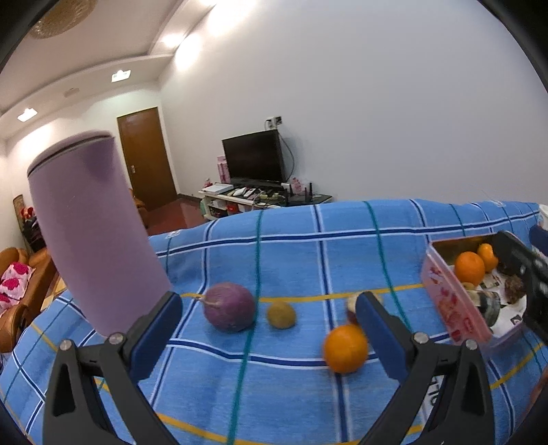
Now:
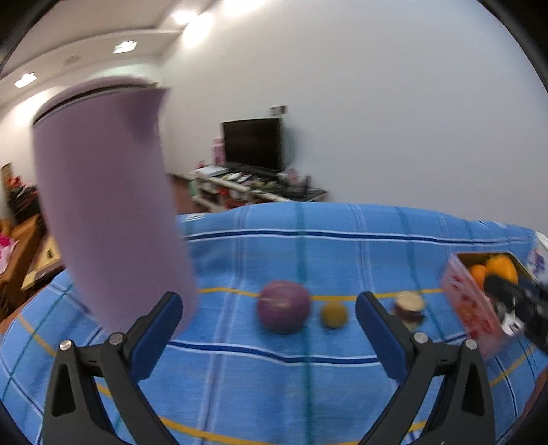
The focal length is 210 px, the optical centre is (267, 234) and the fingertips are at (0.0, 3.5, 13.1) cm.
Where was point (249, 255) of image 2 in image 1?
[213, 263]
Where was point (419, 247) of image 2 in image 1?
[390, 240]
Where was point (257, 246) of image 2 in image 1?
[220, 254]
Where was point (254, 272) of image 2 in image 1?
[217, 278]
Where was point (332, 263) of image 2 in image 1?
[289, 265]
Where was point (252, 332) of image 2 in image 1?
[202, 330]
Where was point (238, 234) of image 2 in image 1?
[204, 245]
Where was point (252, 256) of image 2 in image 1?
[215, 264]
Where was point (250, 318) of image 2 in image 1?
[203, 318]
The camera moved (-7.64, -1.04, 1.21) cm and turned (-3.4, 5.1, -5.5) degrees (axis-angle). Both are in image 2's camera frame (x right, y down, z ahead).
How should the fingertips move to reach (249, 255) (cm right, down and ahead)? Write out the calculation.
In image 1: (213, 263)
Lens distortion: small
With the camera's turn undone = (213, 263) rotated by (3.4, -5.1, 5.5) degrees = (191, 245)
Shift in x = 191 - 249 = -58 px
Pixels from centre = 191 - 267 = -76 px
Depth = (focal length × move right - pixels from centre × move ahead) / shift = (210 × (-7.64) - (-76) × 1.21) / (-58) = (-1604.4 - (-91.96)) / (-58) = -1512.44 / (-58) = 26.1 cm
Right of the camera = (x - centre x) × depth / focal length = (249 - 267) × 26.1 / 210 = -2.2 cm
Down from the camera = (y - centre y) × depth / focal length = (255 - 234) × 26.1 / 210 = 2.6 cm
Offset = (right, down, depth) - fingertips = (-2.2, 2.6, 26.1) - (0.0, 3.5, 13.1) = (-2.2, -0.9, 13.0) cm
Between the fingers? no
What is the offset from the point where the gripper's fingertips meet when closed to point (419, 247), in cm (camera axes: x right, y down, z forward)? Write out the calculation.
In image 1: (390, 240)
Lens distortion: too large to triangulate
Depth ≈ 23.8 cm
Right of the camera ≈ 21.2 cm
Down from the camera ≈ 1.8 cm
Offset = (right, down, depth) - fingertips = (21.2, 1.8, 23.8) - (0.0, 3.5, 13.1) = (21.2, -1.7, 10.7) cm
Between the fingers? no
